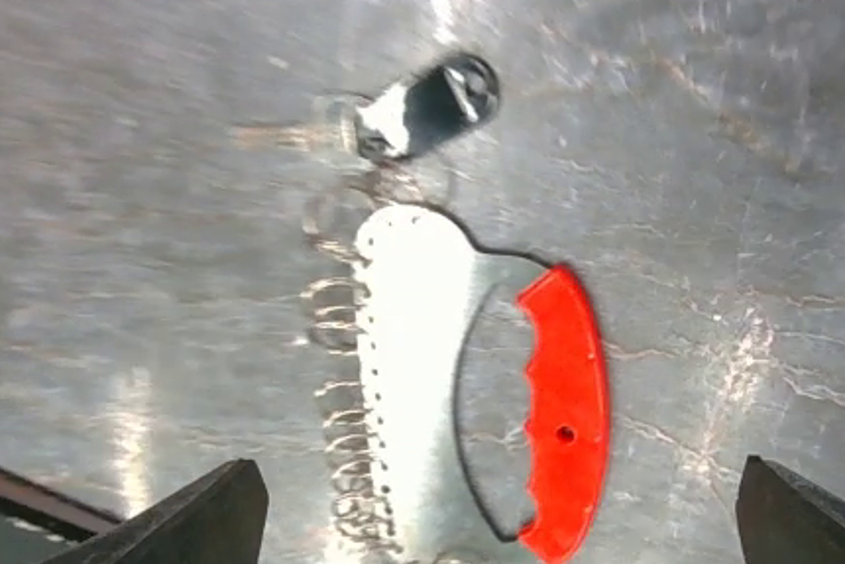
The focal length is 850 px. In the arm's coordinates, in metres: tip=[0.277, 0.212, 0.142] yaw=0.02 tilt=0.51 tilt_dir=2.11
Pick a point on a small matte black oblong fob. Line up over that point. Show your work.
Small matte black oblong fob: pixel (431, 105)
Where the gripper would land: (616, 259)
Offset right in the image ≈ -0.059 m
Offset up in the image ≈ 0.045 m
Image right, in the arm's axes = (cos(yaw), sin(yaw)) = (cos(0.02), sin(0.02)) = (1.000, 0.020)
Image up, in the arm's axes = (-sin(yaw), cos(yaw)) = (-0.020, 1.000)
Move = offset right × image right + offset up × image up = -0.059 × (1.000, 0.020) + 0.045 × (-0.020, 1.000) = (-0.060, 0.044) m
Target = tip + move = (0.277, 0.212) + (-0.060, 0.044) = (0.217, 0.256) m
Length of the move = √((-0.060)² + 0.044²) = 0.074 m
Lined up before the move (within 0.02 m)? 0.074 ≥ 0.02, so no
